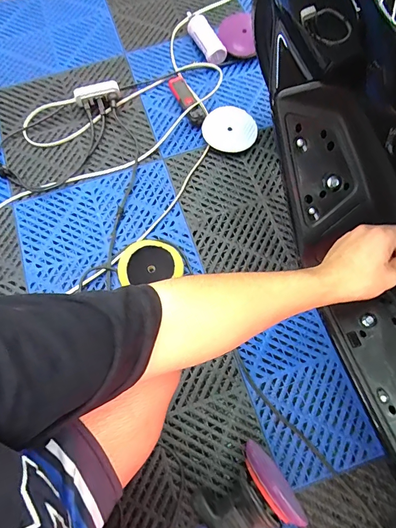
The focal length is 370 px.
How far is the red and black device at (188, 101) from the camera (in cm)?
100.1
